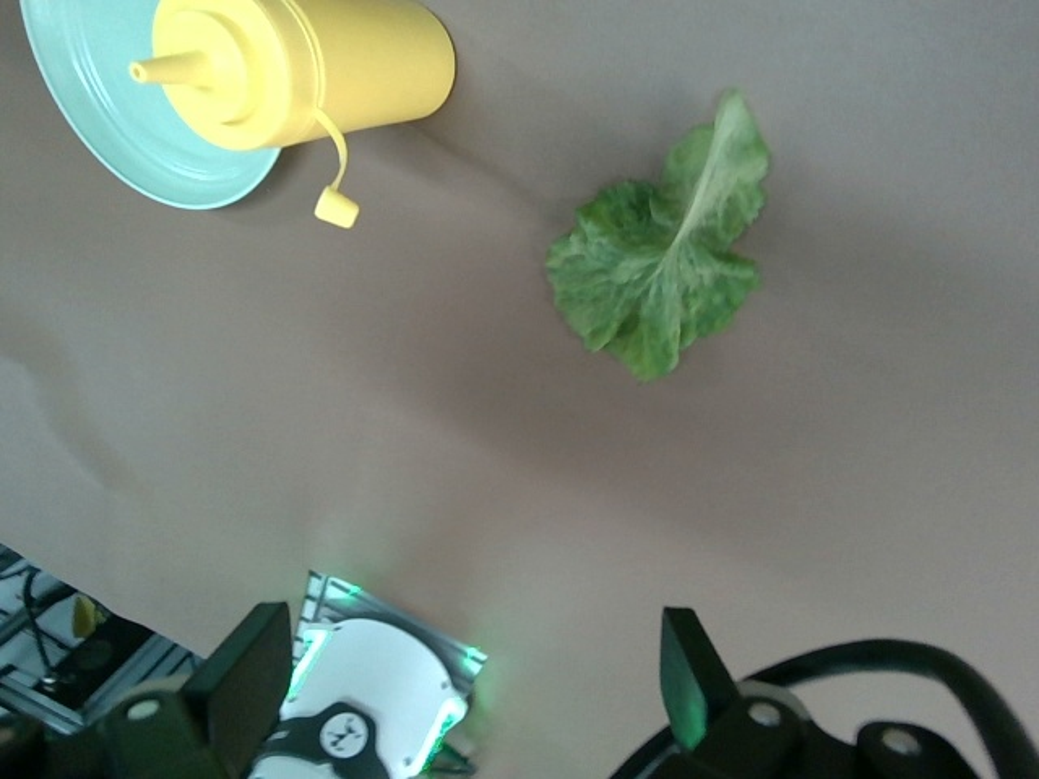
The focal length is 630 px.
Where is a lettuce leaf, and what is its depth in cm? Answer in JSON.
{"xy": [646, 279], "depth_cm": 38.1}
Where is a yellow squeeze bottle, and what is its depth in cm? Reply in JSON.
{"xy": [257, 73], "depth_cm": 23.3}
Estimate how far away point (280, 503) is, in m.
0.604
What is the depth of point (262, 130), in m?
0.248
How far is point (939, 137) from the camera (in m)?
0.317
